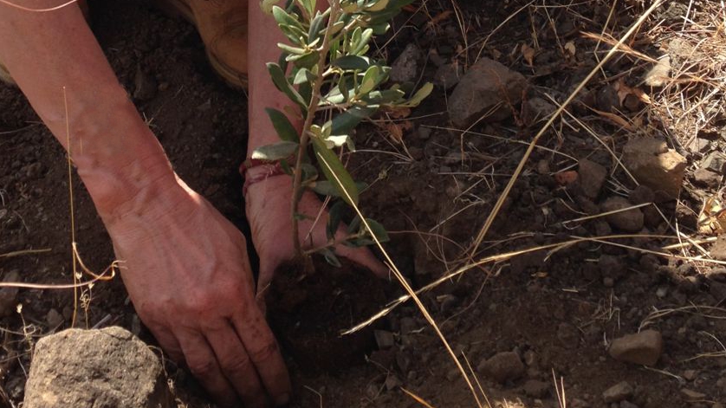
The estimated distance from the rock at (486, 94) to point (444, 234) is 5.1 in.
The rock at (486, 94) is at a depth of 47.3 in.
Point (444, 234) sits 45.1 in from the camera.
